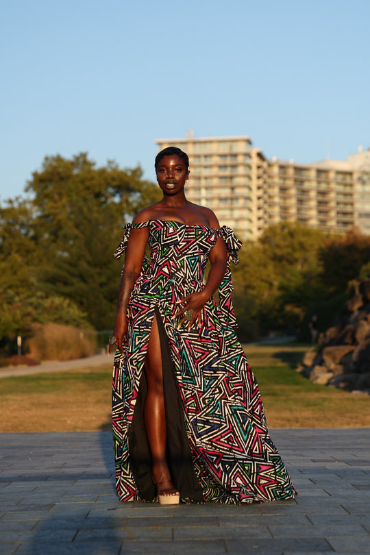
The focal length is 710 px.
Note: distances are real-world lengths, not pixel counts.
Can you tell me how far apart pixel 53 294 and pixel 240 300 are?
53.9 feet

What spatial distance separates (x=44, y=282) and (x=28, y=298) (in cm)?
961

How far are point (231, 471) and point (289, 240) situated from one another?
7078cm

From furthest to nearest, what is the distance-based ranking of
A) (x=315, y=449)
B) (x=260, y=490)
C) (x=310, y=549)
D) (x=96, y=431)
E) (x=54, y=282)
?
(x=54, y=282) > (x=96, y=431) > (x=315, y=449) > (x=260, y=490) > (x=310, y=549)

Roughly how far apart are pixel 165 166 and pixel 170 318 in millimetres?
926

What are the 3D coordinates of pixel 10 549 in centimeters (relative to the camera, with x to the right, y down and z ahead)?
(-73, 113, 294)

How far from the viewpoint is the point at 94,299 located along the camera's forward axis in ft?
121

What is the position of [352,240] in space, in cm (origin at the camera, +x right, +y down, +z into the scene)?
(1021, -223, 4303)

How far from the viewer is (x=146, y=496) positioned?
3.90 metres

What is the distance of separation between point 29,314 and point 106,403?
1415cm

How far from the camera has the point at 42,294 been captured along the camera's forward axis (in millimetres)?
30750

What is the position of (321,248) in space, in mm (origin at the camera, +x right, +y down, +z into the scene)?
(8647, -1842, 44656)

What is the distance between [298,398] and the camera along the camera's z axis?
13.1 meters

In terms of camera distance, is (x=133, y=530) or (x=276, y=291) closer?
(x=133, y=530)

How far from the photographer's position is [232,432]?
390 cm

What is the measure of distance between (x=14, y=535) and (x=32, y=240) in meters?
44.1

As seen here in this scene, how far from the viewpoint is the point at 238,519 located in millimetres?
3422

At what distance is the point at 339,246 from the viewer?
43.2 m

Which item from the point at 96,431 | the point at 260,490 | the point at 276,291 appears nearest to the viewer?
the point at 260,490

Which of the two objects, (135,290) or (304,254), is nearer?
(135,290)

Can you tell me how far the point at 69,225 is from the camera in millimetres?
41125

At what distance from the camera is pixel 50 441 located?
743 centimetres
